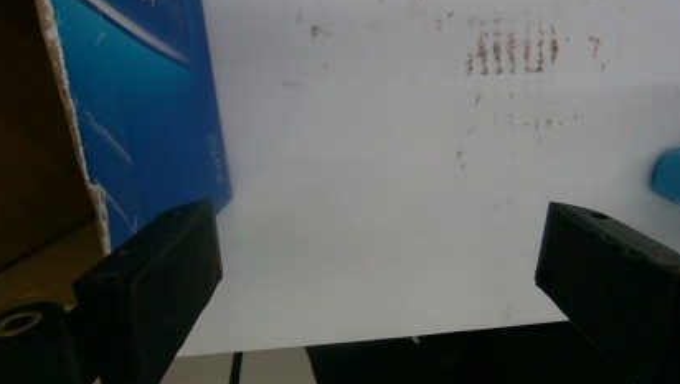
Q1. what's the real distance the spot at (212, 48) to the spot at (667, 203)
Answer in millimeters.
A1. 393

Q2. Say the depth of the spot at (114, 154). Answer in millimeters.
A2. 120

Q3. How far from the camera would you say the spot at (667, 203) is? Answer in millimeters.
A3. 306

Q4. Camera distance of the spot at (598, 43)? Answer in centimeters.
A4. 26.8

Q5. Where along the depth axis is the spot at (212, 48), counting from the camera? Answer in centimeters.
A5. 25.0

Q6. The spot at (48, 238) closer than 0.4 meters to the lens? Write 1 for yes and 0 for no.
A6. 1

